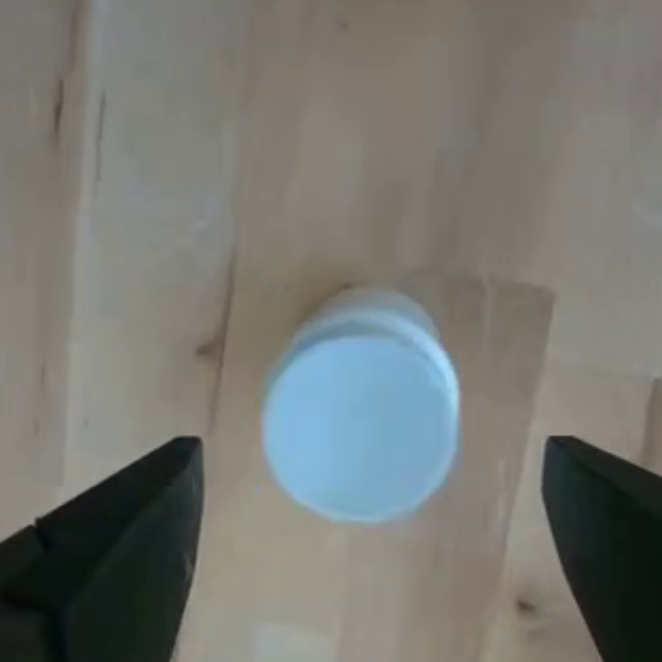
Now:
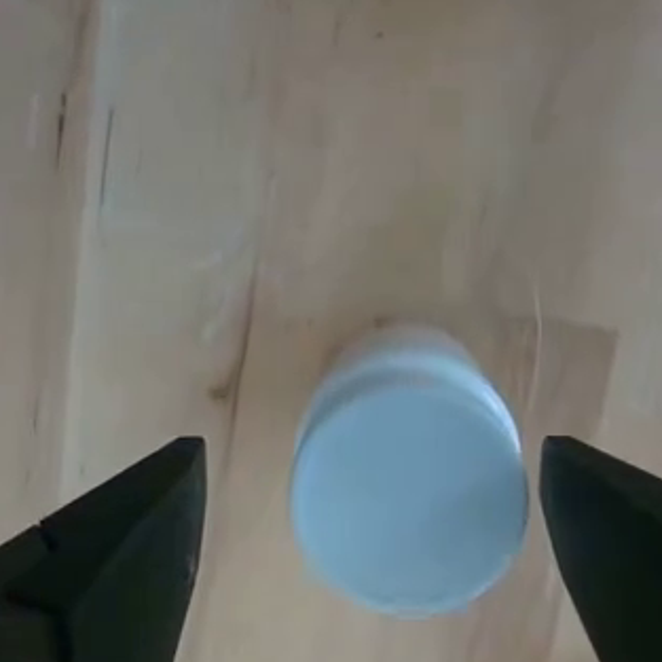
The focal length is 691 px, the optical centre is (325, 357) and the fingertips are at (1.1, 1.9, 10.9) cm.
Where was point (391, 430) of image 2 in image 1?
[346, 373]
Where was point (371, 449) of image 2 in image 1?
[330, 389]
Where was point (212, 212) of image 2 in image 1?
[195, 189]
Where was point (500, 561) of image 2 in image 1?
[435, 474]
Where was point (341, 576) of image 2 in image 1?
[307, 492]
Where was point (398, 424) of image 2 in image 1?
[352, 368]
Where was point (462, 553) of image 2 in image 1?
[403, 470]
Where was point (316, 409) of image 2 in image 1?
[288, 360]
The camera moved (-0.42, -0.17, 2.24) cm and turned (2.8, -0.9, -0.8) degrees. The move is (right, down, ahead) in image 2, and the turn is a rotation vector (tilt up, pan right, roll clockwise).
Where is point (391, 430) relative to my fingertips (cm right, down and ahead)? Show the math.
Match in image 1: (346, 373)
Lens distortion: small
Without the rotation = (346, 373) rotated by (-2.8, 0.9, 0.8) degrees = (356, 407)
Shift in x = 356 − 391 = -35 px
Pixels from centre = 356 − 325 = 31 px
Depth = (focal length × move right − pixels from centre × move ahead) ÷ shift = (691 × (-0.42) − 31 × 2.24) ÷ (-35) = (-290.22 − 69.44) ÷ (-35) = -359.66 ÷ (-35) = 10.3 cm
Right of the camera = (x − centre x) × depth ÷ focal length = (391 − 325) × 10.3 ÷ 691 = 1.0 cm
Down from the camera = (y − centre y) × depth ÷ focal length = (430 − 357) × 10.3 ÷ 691 = 1.1 cm
From the fingertips = (right, down, depth) − fingertips = (1.0, 1.1, 10.3) − (1.1, 1.9, 10.9) = (-0.1, -0.8, -0.6) cm
If I closed now, would that point be between the fingertips? yes
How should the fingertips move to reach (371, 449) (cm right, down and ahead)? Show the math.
Match in image 1: (330, 389)
Lens distortion: small
Without the rotation = (330, 389) rotated by (-2.8, 0.9, 0.8) degrees = (340, 423)
Shift in x = 340 − 371 = -31 px
Pixels from centre = 340 − 325 = 15 px
Depth = (focal length × move right − pixels from centre × move ahead) ÷ shift = (691 × (-0.42) − 15 × 2.24) ÷ (-31) = (-290.22 − 33.6) ÷ (-31) = -323.82 ÷ (-31) = 10.4 cm
Right of the camera = (x − centre x) × depth ÷ focal length = (371 − 325) × 10.4 ÷ 691 = 0.7 cm
Down from the camera = (y − centre y) × depth ÷ focal length = (449 − 357) × 10.4 ÷ 691 = 1.4 cm
From the fingertips = (right, down, depth) − fingertips = (0.7, 1.4, 10.4) − (1.1, 1.9, 10.9) = (-0.4, -0.5, -0.5) cm
If I closed now, would that point be between the fingertips? yes
